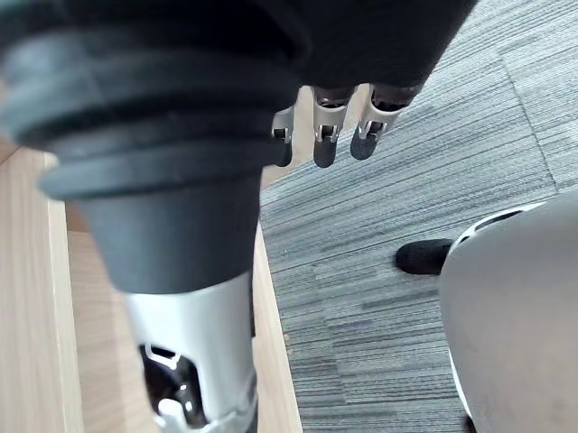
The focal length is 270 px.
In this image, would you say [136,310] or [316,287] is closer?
[136,310]

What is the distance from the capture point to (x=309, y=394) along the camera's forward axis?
2.053ft

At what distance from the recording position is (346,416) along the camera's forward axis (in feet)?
1.918

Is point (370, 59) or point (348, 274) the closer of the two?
point (370, 59)

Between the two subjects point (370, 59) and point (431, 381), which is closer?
point (370, 59)

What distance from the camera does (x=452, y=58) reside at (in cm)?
57.6

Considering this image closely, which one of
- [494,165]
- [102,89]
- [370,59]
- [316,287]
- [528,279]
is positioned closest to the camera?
[102,89]

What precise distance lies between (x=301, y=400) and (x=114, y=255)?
2.298 feet

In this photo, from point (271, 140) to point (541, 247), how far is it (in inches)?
6.42

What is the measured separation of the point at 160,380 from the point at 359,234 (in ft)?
1.955

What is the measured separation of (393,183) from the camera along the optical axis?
603 mm

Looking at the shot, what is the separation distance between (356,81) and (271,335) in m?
0.645

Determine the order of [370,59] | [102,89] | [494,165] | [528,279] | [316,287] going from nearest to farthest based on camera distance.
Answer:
[102,89] < [370,59] < [528,279] < [494,165] < [316,287]

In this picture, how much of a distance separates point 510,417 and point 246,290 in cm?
15.7

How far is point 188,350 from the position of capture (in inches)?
2.45

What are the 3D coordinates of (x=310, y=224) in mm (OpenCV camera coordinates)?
(73, -6, 681)

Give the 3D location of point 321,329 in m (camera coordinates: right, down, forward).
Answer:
(0.093, 0.241, 0.635)

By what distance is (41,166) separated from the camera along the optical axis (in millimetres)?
278

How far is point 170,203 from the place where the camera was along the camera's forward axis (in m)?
0.056

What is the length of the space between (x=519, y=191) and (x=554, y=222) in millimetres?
466

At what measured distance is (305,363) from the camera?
0.640 metres

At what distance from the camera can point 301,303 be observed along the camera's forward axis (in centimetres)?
66.6

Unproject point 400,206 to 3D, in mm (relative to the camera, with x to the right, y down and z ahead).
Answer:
(259, -45, 591)
